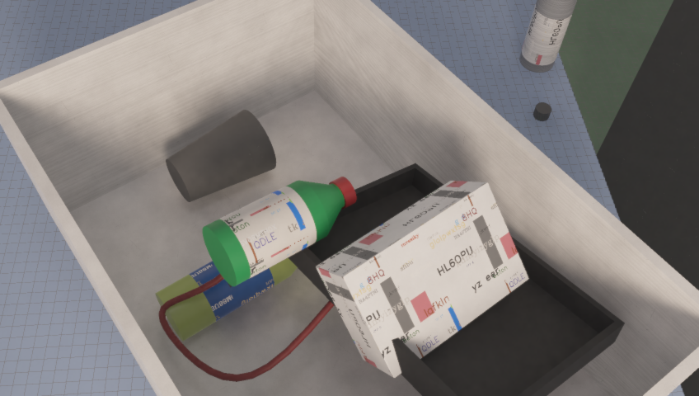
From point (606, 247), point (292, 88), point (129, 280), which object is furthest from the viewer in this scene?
point (292, 88)

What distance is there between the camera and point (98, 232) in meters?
0.851

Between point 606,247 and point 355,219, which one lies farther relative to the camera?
point 355,219

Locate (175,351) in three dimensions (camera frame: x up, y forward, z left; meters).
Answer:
(-0.168, 0.765, 0.189)

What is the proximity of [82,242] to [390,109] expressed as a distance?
1.321 feet

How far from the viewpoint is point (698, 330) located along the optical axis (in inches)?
23.16

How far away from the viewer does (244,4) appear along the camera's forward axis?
809 millimetres

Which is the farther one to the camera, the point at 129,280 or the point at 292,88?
the point at 292,88

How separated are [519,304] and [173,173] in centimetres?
43.5

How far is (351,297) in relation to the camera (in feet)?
1.947

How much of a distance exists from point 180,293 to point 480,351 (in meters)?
0.317

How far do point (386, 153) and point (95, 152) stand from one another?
14.09 inches

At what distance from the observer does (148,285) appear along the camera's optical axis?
81.1 centimetres

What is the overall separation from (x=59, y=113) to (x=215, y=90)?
0.195m

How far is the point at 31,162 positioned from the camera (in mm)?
637

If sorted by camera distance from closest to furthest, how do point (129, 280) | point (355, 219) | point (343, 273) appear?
point (343, 273) < point (355, 219) < point (129, 280)

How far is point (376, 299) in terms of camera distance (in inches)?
23.57

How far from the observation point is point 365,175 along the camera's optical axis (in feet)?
3.005

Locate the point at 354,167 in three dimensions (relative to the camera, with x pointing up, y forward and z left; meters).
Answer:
(0.040, 0.922, -0.007)

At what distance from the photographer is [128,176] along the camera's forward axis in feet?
2.912

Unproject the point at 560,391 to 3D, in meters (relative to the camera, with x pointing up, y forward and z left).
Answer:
(-0.208, 0.752, -0.227)

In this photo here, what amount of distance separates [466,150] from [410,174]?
0.262ft
